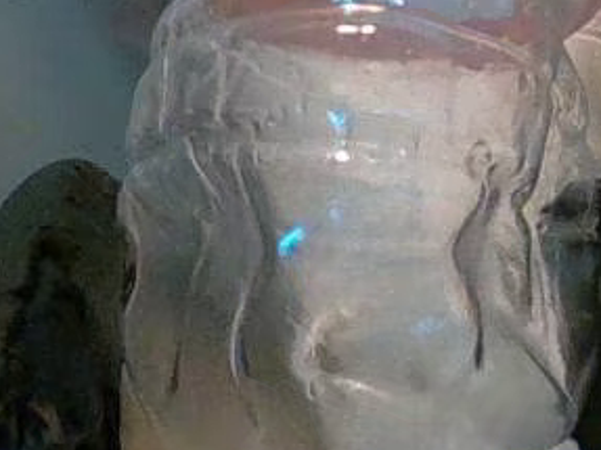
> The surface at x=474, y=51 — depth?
Approximately 8.2cm.
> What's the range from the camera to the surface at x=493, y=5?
Approximately 8.3cm.
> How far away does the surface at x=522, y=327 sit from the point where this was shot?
Approximately 7.9cm.
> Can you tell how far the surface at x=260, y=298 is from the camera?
Approximately 8.0cm.
